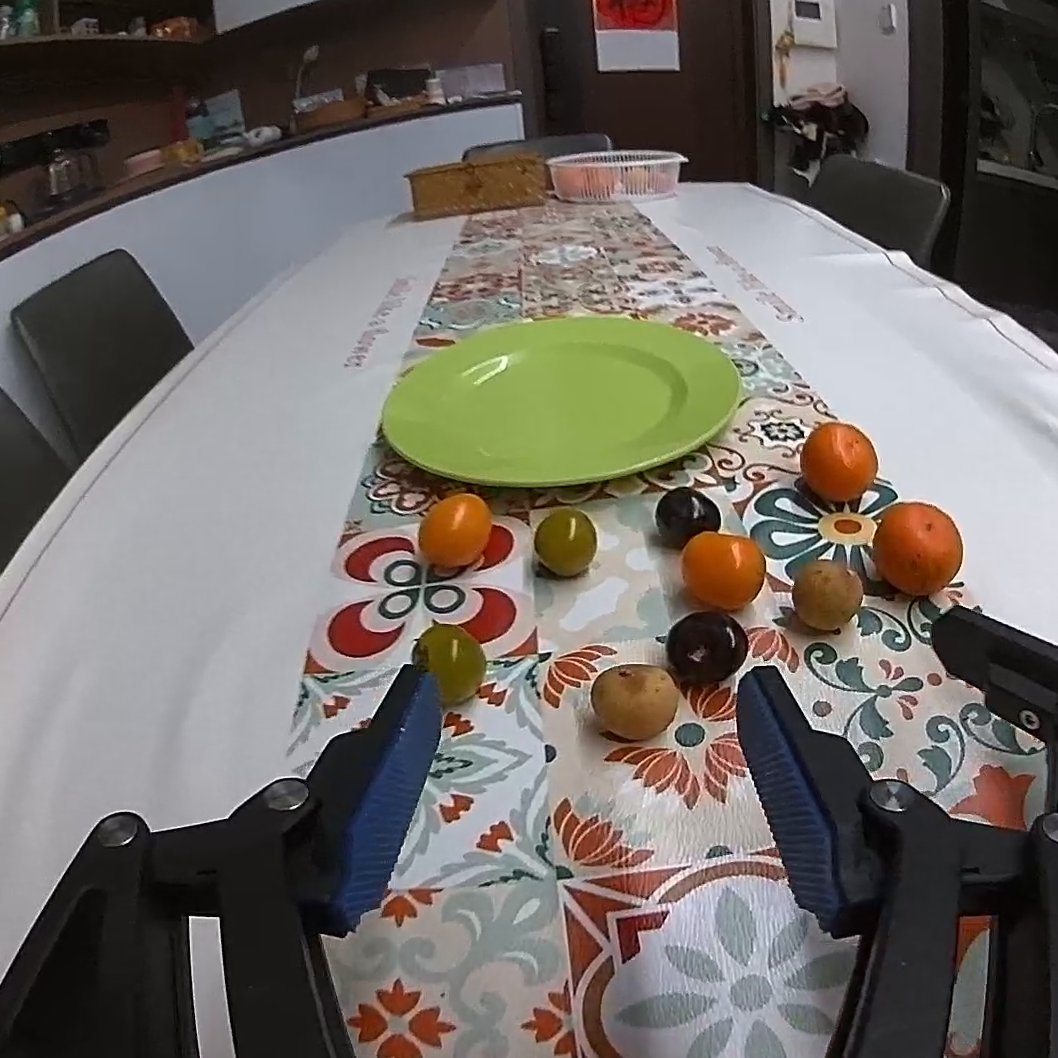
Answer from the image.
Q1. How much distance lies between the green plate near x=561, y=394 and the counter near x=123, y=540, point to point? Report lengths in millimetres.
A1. 304 mm

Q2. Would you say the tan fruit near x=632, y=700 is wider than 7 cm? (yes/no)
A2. no

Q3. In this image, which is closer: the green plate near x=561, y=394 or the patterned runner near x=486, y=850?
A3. the patterned runner

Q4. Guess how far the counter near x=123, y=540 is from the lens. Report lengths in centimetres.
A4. 31.2 cm

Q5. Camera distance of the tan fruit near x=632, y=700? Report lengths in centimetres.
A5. 18.7 cm

